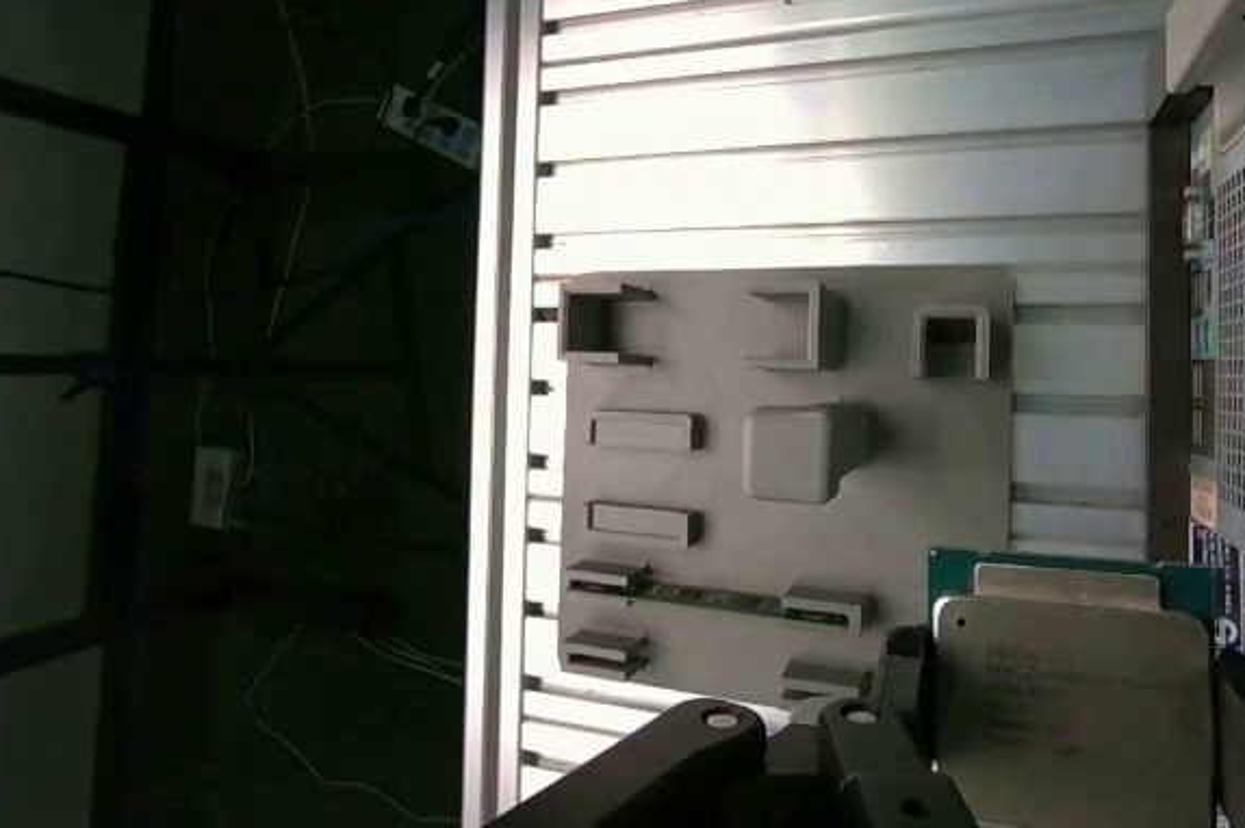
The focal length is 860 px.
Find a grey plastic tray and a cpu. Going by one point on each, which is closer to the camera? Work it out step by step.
Grey plastic tray: at (779, 454), depth ~ 23.8 cm
Cpu: at (1059, 673), depth ~ 15.3 cm
Depths: 15.3 < 23.8
Answer: cpu
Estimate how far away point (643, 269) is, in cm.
38.5
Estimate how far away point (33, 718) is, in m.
1.429
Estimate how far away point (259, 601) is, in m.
1.557
